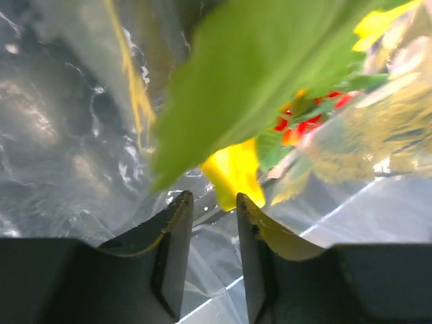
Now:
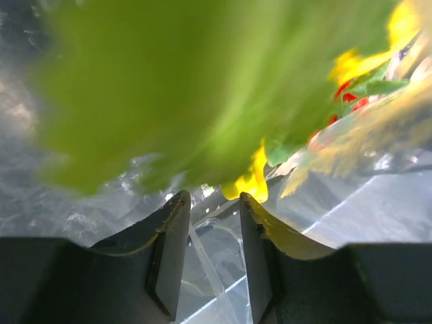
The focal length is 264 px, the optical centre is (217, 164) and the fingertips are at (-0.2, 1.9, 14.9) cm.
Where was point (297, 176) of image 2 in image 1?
[294, 180]
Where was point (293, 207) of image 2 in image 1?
[286, 210]
